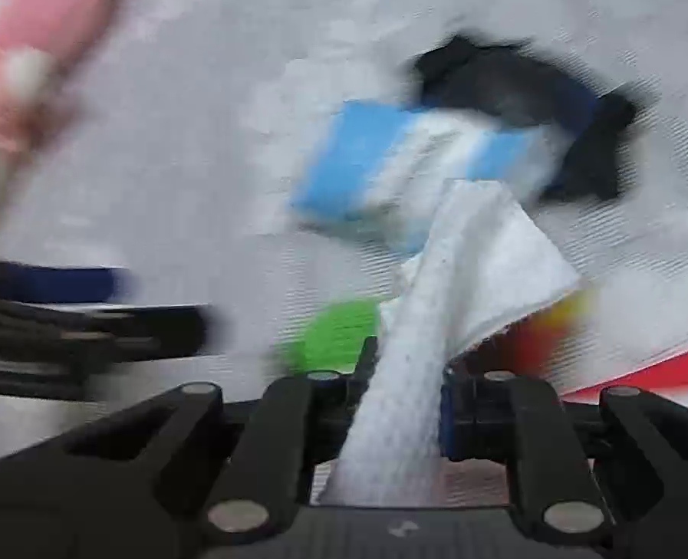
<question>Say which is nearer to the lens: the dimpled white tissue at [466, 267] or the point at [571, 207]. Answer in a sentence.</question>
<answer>It looks like the dimpled white tissue at [466, 267] is nearer.</answer>
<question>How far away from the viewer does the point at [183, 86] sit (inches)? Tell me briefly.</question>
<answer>About 17.9 inches.</answer>
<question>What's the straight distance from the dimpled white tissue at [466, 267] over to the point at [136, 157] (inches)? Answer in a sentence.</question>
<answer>My estimate is 14.5 inches.</answer>
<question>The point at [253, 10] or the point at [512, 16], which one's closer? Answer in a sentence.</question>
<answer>The closer one is the point at [512, 16].</answer>
